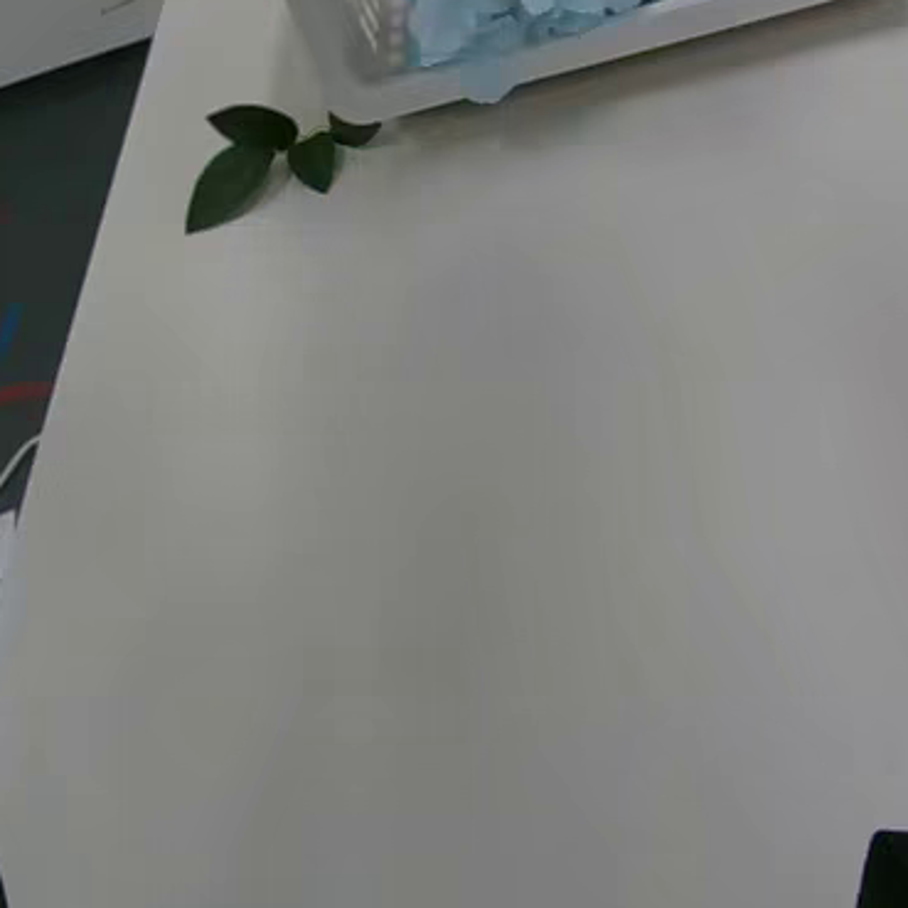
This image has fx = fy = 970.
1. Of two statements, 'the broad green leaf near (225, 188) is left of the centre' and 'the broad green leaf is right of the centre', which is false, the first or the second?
the second
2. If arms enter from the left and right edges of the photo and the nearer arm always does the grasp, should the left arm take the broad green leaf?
yes
